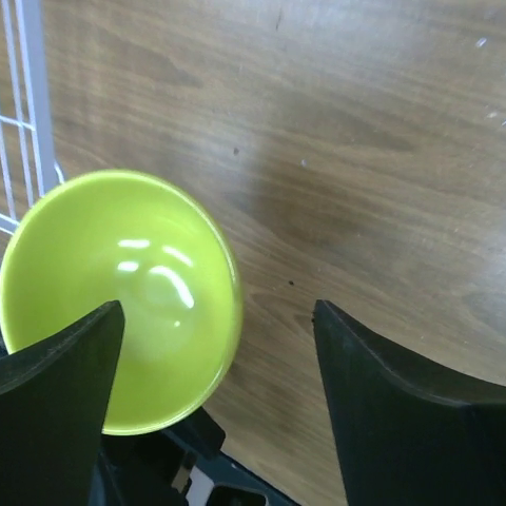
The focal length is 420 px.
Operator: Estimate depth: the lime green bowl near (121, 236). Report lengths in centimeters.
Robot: About 20.4 cm.
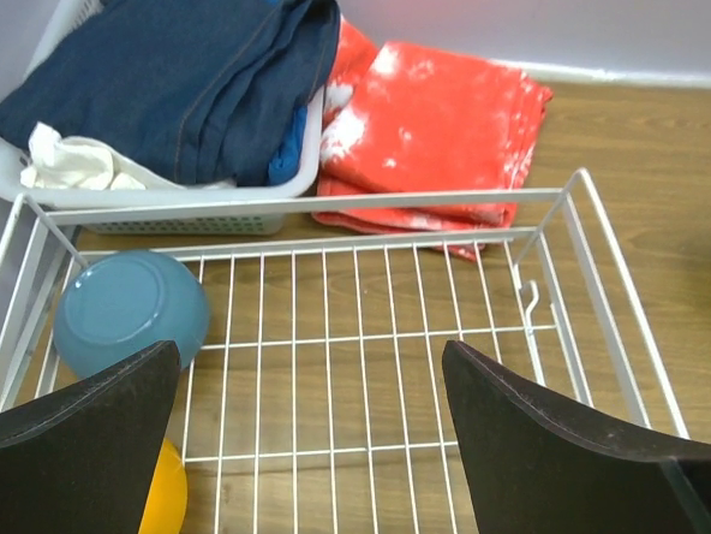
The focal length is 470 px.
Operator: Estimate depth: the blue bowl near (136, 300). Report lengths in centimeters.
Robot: About 33.4 cm.
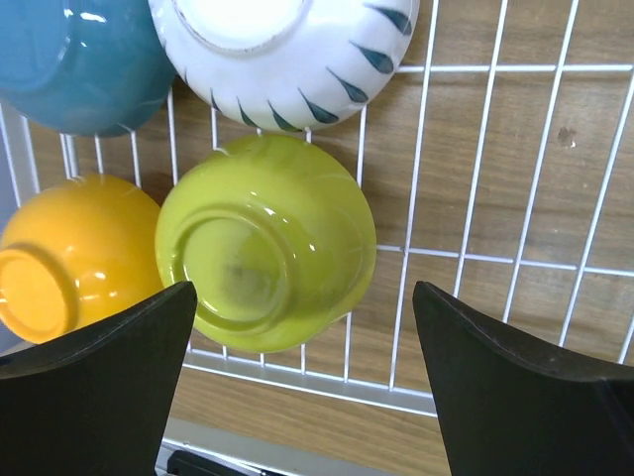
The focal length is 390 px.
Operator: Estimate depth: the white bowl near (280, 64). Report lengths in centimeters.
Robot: About 13.7 cm.
